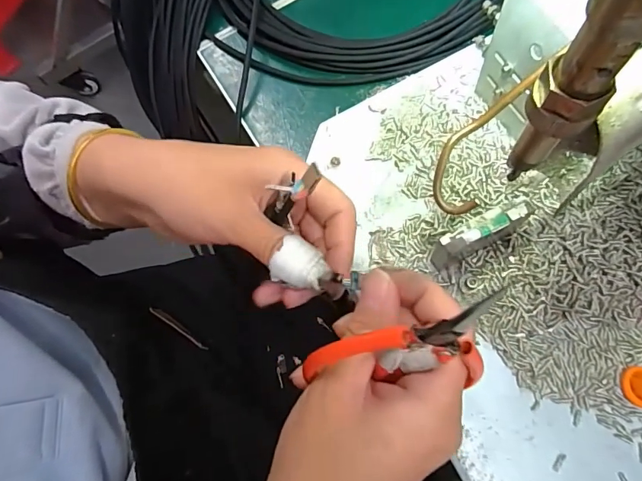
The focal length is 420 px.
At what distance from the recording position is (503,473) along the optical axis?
210 mm

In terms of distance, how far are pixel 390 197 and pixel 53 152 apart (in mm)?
188

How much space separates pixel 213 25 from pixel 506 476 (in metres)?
0.36

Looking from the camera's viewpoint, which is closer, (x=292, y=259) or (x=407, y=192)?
(x=292, y=259)

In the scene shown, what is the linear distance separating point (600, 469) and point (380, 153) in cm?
20.9

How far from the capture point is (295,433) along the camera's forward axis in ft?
0.56

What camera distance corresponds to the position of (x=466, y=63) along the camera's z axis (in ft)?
0.93

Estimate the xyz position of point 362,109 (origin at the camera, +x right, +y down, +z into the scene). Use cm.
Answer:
(2.8, -8.7, 28.3)

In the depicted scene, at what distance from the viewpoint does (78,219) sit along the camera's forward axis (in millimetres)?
250

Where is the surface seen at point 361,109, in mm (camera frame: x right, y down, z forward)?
(27, -88, 283)

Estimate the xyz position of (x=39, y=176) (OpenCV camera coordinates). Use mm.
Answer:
(-145, -33, 227)

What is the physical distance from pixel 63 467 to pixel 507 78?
30.4 centimetres

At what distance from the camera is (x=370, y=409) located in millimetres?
158

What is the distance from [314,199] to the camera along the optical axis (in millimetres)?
208

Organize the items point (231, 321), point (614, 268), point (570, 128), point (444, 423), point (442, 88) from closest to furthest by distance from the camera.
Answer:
point (570, 128)
point (444, 423)
point (614, 268)
point (442, 88)
point (231, 321)

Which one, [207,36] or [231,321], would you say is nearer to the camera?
[207,36]

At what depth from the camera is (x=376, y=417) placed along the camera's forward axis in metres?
0.15

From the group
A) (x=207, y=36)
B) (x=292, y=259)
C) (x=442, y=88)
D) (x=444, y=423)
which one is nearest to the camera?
(x=444, y=423)

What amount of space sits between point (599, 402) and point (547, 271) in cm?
7.2

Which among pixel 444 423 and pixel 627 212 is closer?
pixel 444 423

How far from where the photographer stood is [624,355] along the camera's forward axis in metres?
0.22

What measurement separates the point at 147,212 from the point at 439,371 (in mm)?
152

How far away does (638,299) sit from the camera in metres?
0.22
